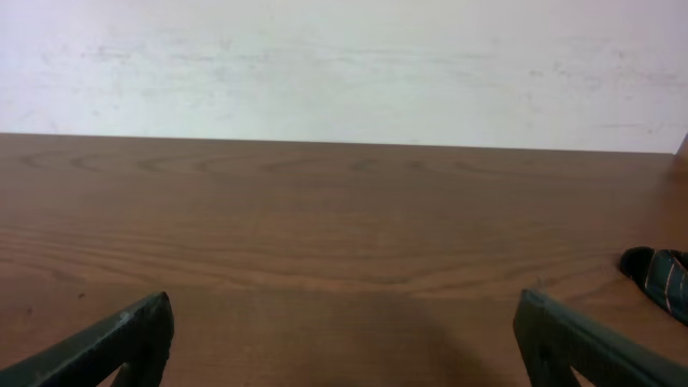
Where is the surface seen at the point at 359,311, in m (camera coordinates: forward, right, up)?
(0.304, 0.016, -0.104)

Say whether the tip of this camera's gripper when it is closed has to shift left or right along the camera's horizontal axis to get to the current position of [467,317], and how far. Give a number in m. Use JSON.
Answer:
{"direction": "right", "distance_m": 0.109}

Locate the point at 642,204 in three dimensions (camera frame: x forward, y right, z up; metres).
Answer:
(0.459, 0.401, -0.017)

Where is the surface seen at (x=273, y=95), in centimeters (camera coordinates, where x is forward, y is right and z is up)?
(56.5, -10.9, 15.7)

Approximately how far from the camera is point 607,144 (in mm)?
585

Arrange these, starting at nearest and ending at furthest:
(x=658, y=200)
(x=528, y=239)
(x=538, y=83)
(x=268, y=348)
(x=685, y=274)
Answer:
(x=268, y=348) → (x=685, y=274) → (x=528, y=239) → (x=658, y=200) → (x=538, y=83)

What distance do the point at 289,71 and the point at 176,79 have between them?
185 millimetres

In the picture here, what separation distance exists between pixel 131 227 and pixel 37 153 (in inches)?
12.58

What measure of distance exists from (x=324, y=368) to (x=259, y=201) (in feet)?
0.802

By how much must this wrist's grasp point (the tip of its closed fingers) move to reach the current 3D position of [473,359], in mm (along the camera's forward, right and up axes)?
(171, 102, -94)

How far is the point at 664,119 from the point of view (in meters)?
0.559

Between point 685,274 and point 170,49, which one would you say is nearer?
point 685,274

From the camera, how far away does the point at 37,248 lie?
1.195 ft

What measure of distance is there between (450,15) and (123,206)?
51.3 centimetres

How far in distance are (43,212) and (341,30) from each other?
1.502 feet

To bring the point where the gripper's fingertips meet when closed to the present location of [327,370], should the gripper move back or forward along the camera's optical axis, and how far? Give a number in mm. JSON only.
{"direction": "forward", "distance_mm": 162}

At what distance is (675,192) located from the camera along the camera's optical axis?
1.601ft

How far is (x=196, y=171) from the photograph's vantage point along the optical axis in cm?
51.8

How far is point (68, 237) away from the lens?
382mm

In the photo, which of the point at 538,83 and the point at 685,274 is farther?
the point at 538,83

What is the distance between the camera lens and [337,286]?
1.077ft

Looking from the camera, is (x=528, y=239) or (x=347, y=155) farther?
(x=347, y=155)

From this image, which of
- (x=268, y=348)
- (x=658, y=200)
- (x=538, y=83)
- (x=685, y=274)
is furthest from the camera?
(x=538, y=83)

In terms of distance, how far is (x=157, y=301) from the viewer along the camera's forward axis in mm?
89

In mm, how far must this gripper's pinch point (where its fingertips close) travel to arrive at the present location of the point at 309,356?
195

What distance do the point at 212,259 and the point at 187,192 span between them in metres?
0.149

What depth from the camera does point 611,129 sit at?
57.2 centimetres
